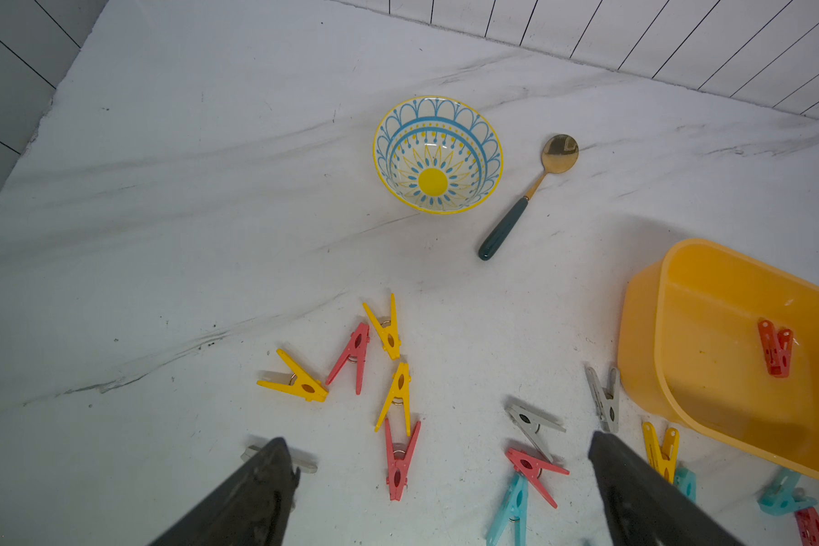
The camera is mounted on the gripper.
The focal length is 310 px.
With a gradient filter shading the lower part of the frame, which of the dark green handle or the grey clothespin at <527, 419> receives heavier shading?
Answer:
the grey clothespin
Suppose the picture were reflected as in a mirror. Where would the dark green handle sit relative to the gripper, right or left?
Answer:
left
